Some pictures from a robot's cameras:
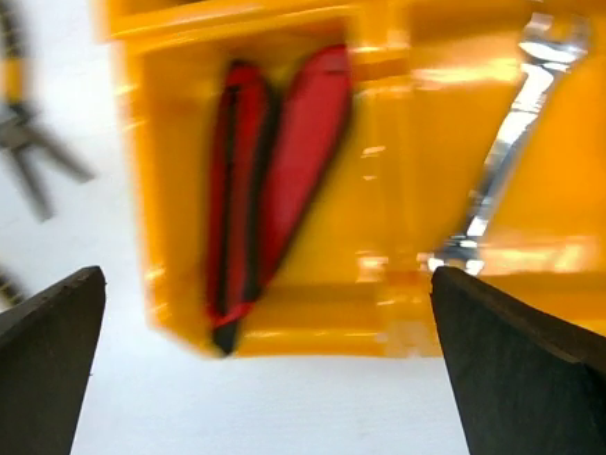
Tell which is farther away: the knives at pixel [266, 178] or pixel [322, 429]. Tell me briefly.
Pixel [322, 429] is the more distant one.

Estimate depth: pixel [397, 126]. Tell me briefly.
223 mm or so.

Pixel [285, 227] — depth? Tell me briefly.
I'd say 301 mm.

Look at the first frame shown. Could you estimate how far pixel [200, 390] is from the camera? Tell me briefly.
About 358 mm.

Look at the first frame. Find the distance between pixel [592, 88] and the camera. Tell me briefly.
I'd say 276 mm.

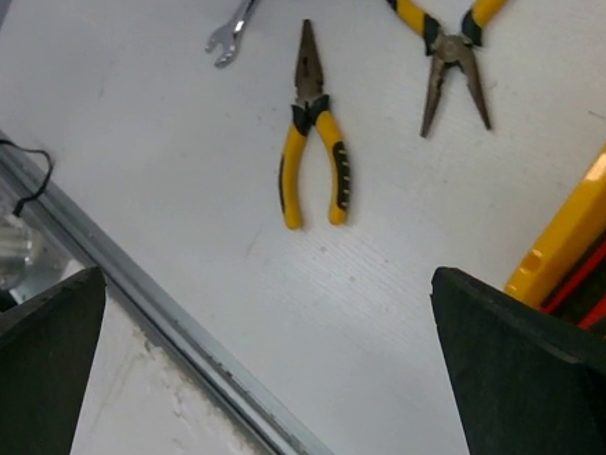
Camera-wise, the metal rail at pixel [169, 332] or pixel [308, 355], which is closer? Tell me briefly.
Pixel [308, 355].

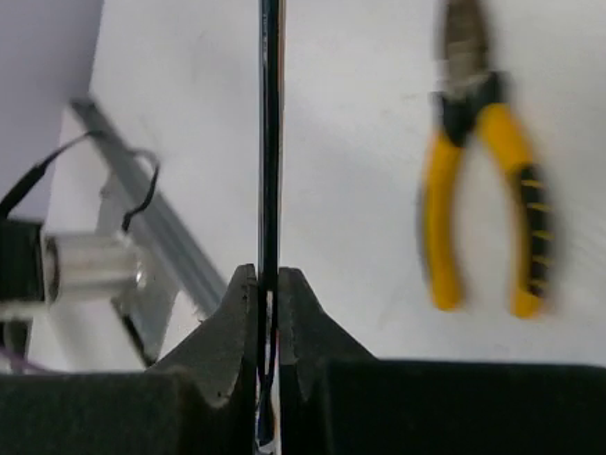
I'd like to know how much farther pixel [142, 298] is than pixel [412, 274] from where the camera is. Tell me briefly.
Pixel [142, 298] sits 242 mm further back.

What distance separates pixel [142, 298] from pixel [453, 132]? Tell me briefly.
~367 mm

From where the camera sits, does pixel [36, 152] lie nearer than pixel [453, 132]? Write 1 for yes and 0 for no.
0

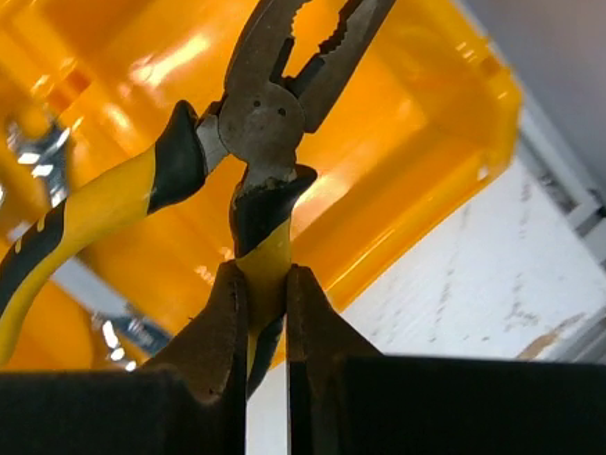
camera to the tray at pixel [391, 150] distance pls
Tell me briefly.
I'd estimate 275 mm.

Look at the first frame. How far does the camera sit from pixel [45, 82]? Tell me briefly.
Its depth is about 335 mm.

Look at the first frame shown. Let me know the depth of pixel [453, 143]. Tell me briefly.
About 294 mm.

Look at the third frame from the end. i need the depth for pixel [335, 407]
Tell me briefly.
Approximately 384 mm.

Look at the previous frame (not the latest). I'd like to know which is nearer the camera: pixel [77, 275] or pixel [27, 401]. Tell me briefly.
Pixel [27, 401], I think.

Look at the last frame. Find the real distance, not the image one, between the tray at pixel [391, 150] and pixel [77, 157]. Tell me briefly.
They're about 151 mm apart.

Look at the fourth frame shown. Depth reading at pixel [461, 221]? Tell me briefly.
Estimated at 292 mm.

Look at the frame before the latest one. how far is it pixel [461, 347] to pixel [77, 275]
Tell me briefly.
Close to 353 mm.

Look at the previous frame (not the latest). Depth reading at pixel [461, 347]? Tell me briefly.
Around 249 mm.

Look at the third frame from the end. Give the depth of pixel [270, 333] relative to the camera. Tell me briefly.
Around 418 mm.

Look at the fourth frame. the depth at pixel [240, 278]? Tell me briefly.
Its depth is about 131 mm.

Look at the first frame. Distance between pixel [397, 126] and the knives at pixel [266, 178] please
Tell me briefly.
About 93 mm, straight-line.

